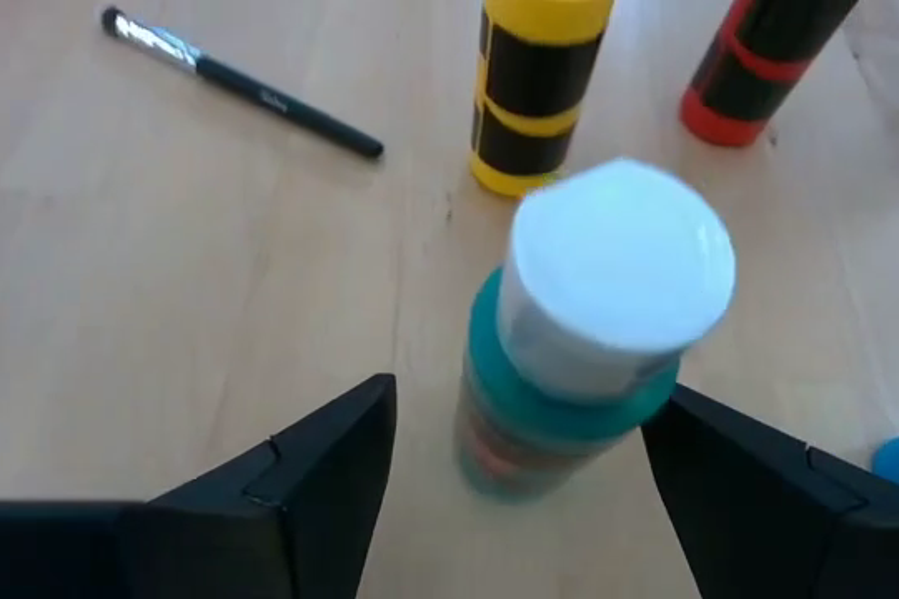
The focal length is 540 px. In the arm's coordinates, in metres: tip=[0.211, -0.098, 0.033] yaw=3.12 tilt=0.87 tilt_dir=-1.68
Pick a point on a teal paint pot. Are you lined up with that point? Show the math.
Teal paint pot: at (571, 391)
Where the gripper would land if lowered vertically: (517, 398)
Offset right in the image ≈ -0.002 m
Offset up in the image ≈ -0.015 m
Image right, in the arm's axes = (cos(yaw), sin(yaw)) = (cos(3.12), sin(3.12)) = (-1.000, 0.022)
Image up, in the arm's axes = (-sin(yaw), cos(yaw)) = (-0.022, -1.000)
Move = offset right · image right + offset up · image up = -0.002 · (-1.000, 0.022) + (-0.015) · (-0.022, -1.000) = (0.002, 0.015) m
Target = tip + move = (0.211, -0.098) + (0.002, 0.015) = (0.213, -0.083) m
Distance to move = √(0.002² + 0.015²) = 0.015 m
Lined up (within 0.02 m)? 0.015 < 0.02, so yes
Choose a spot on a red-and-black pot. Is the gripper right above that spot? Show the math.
Red-and-black pot: at (756, 75)
Where the gripper would land if lowered vertically: (517, 398)
Offset right in the image ≈ 0.088 m
Offset up in the image ≈ 0.119 m
Image right, in the arm's axes = (cos(yaw), sin(yaw)) = (cos(3.12), sin(3.12)) = (-1.000, 0.022)
Image up, in the arm's axes = (-sin(yaw), cos(yaw)) = (-0.022, -1.000)
Move = offset right · image right + offset up · image up = 0.088 · (-1.000, 0.022) + 0.119 · (-0.022, -1.000) = (-0.091, -0.117) m
Target = tip + move = (0.211, -0.098) + (-0.091, -0.117) = (0.120, -0.215) m
Distance to move = √((-0.091)² + (-0.117)²) = 0.148 m
Lined up (within 0.02 m)? 0.148 ≥ 0.02, so no
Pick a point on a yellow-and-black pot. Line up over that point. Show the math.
Yellow-and-black pot: at (533, 92)
Where the gripper would land if lowered vertically: (517, 398)
Offset right in the image ≈ 0.008 m
Offset up in the image ≈ 0.087 m
Image right, in the arm's axes = (cos(yaw), sin(yaw)) = (cos(3.12), sin(3.12)) = (-1.000, 0.022)
Image up, in the arm's axes = (-sin(yaw), cos(yaw)) = (-0.022, -1.000)
Move = offset right · image right + offset up · image up = 0.008 · (-1.000, 0.022) + 0.087 · (-0.022, -1.000) = (-0.010, -0.087) m
Target = tip + move = (0.211, -0.098) + (-0.010, -0.087) = (0.201, -0.185) m
Distance to move = √((-0.010)² + (-0.087)²) = 0.088 m
Already lined up (within 0.02 m)? 0.088 ≥ 0.02, so no
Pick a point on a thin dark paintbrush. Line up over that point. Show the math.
Thin dark paintbrush: at (243, 82)
Where the gripper would land if lowered vertically: (517, 398)
Offset right in the image ≈ -0.090 m
Offset up in the image ≈ 0.133 m
Image right, in the arm's axes = (cos(yaw), sin(yaw)) = (cos(3.12), sin(3.12)) = (-1.000, 0.022)
Image up, in the arm's axes = (-sin(yaw), cos(yaw)) = (-0.022, -1.000)
Move = offset right · image right + offset up · image up = -0.090 · (-1.000, 0.022) + 0.133 · (-0.022, -1.000) = (0.087, -0.135) m
Target = tip + move = (0.211, -0.098) + (0.087, -0.135) = (0.298, -0.233) m
Distance to move = √(0.087² + (-0.135)²) = 0.161 m
Already lined up (within 0.02 m)? 0.161 ≥ 0.02, so no
